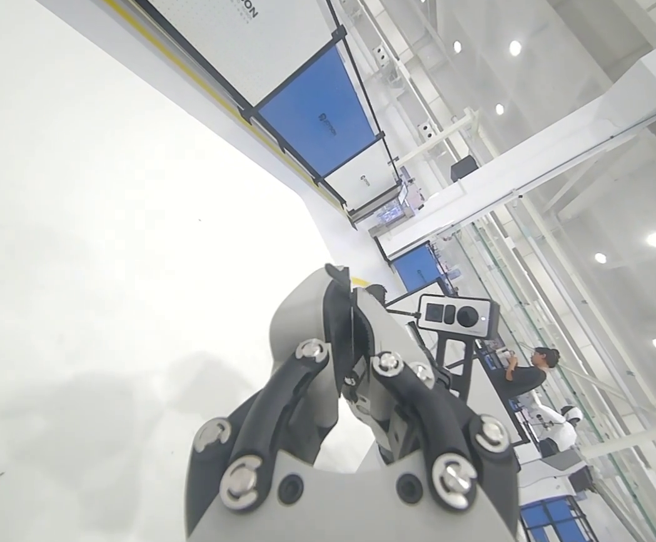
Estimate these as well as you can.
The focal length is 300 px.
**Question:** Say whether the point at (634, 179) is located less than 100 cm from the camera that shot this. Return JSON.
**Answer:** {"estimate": false}

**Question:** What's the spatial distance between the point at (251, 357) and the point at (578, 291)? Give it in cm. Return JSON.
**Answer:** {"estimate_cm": 598}

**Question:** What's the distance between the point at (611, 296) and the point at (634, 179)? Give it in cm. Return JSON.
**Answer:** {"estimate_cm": 195}

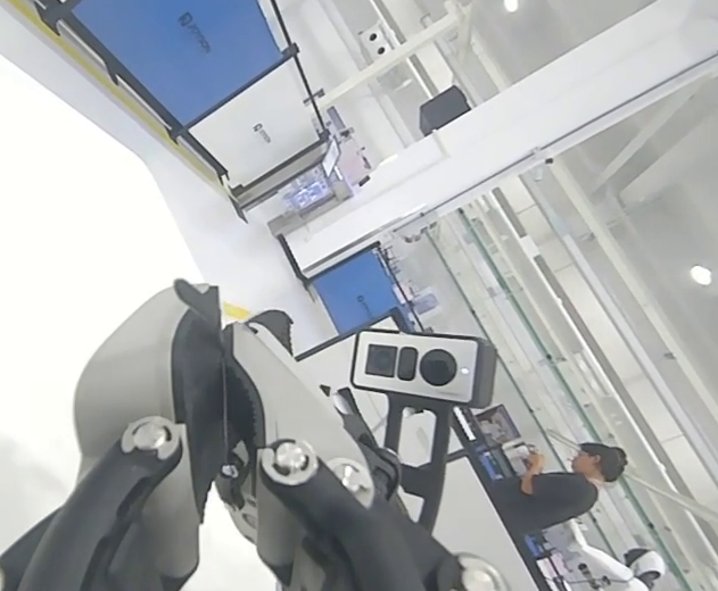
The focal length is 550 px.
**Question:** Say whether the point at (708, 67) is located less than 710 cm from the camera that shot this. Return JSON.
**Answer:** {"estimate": true}

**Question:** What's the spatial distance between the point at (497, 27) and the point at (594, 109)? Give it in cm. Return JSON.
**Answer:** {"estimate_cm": 201}

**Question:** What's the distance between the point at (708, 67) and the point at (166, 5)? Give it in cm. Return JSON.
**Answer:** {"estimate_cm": 288}

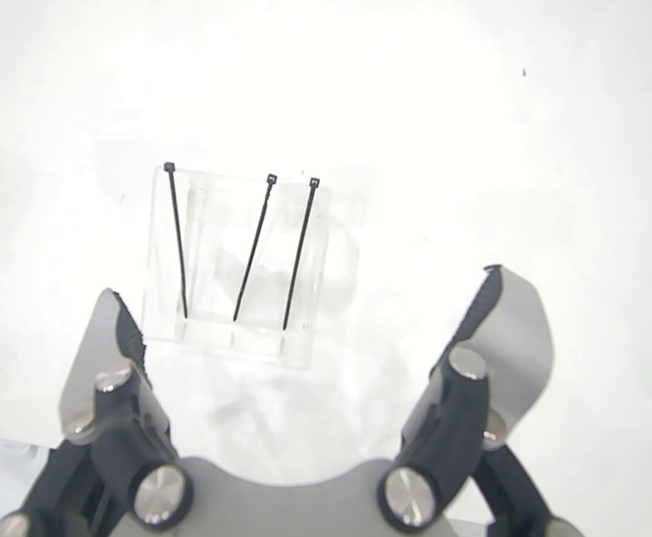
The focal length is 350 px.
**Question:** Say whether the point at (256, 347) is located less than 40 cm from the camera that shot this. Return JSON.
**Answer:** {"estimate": true}

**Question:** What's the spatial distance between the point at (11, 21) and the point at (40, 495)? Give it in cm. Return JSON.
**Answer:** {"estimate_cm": 28}

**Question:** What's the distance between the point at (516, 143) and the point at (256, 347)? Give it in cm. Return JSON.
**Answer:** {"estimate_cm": 20}

